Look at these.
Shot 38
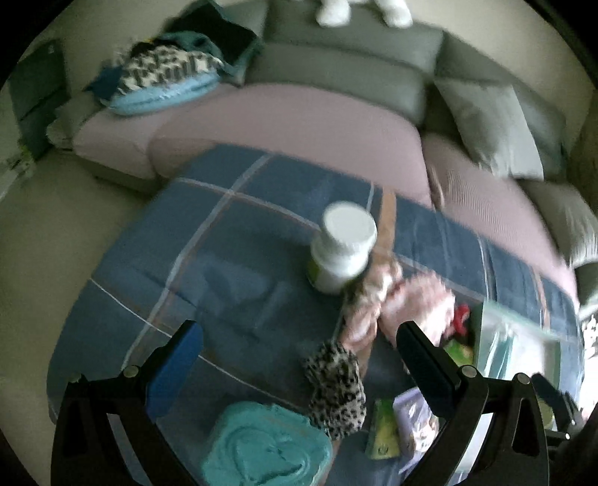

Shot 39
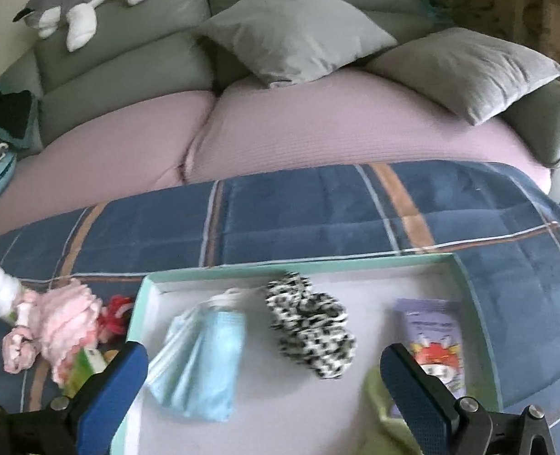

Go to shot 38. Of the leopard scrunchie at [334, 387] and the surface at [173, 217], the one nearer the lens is the leopard scrunchie at [334, 387].
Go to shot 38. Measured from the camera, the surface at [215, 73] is 62.3 cm away.
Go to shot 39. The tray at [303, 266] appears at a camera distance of 23.0 cm.
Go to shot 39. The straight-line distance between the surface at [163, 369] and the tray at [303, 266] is 14.1 cm.
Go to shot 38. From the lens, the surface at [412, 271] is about 27.6 cm away.
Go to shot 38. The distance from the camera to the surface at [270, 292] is 24.7 cm.
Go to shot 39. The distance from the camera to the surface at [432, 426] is 5.7 cm.
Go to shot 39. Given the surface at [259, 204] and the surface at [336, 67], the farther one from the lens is the surface at [336, 67].
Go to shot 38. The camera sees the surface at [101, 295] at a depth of 21.2 cm.
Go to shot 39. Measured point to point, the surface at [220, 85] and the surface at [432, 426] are 95.3 cm apart.
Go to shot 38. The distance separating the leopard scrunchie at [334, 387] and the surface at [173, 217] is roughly 28.9 cm.
